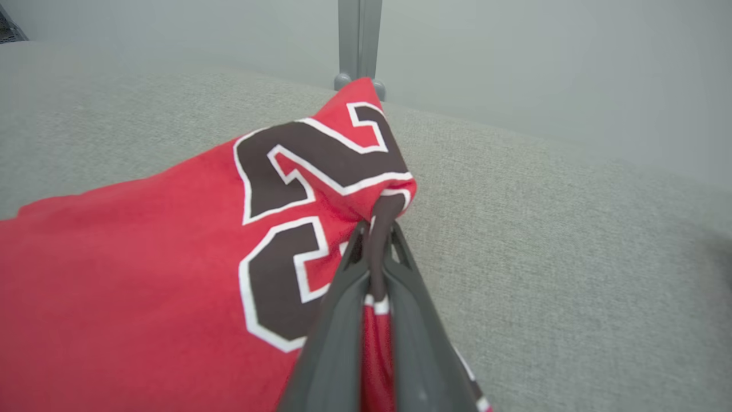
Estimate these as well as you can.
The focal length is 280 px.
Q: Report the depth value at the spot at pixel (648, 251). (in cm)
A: The spot at pixel (648, 251) has a depth from the camera of 19.5 cm.
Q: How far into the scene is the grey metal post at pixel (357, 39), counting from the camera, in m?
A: The grey metal post at pixel (357, 39) sits 0.535 m from the camera.
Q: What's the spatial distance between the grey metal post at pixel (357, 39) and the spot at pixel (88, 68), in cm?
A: Straight-line distance, the grey metal post at pixel (357, 39) to the spot at pixel (88, 68): 41.0 cm.
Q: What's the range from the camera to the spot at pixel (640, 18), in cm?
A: The range from the camera to the spot at pixel (640, 18) is 38.8 cm.
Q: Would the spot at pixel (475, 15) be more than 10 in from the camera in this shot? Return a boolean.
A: True
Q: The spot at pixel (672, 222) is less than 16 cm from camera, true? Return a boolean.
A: False
